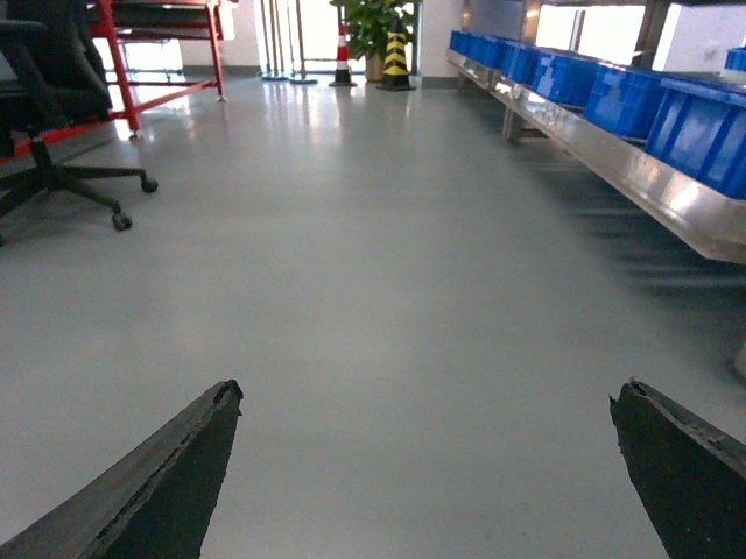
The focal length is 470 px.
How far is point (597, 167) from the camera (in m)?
1.231
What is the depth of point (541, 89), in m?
1.706
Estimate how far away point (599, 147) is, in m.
1.219
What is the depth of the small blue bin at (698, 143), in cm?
94.0
